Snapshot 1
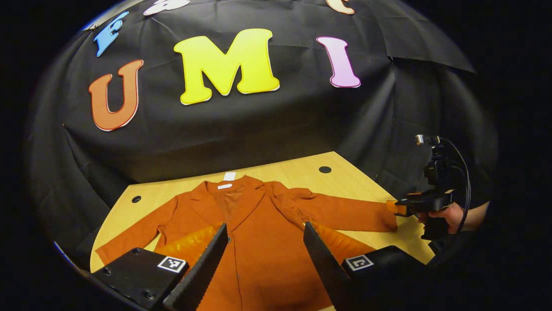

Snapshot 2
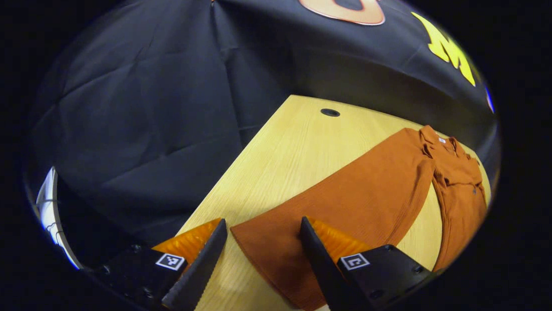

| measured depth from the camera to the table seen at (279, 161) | 23 cm. |
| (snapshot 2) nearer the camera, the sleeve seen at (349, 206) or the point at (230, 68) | The sleeve seen at (349, 206). |
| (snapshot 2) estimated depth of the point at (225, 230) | 13 cm. |
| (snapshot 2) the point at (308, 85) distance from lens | 49 cm. |
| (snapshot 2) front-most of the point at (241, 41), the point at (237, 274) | The point at (237, 274). |
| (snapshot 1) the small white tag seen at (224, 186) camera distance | 58 cm. |
